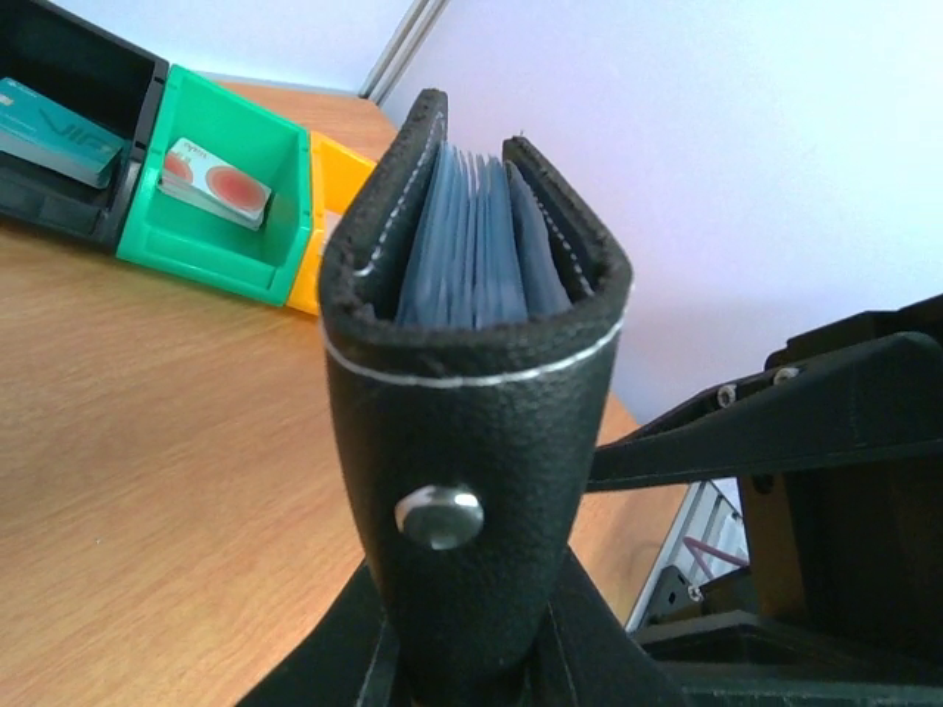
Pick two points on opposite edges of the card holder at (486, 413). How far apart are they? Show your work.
Actual size: about 2.3 cm
Edges: (327, 375), (597, 432)
Size in the image = sqrt((597 - 327)^2 + (432 - 375)^2) = 276 px
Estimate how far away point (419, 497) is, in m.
0.046
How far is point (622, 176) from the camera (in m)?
0.715
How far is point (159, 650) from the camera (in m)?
0.297
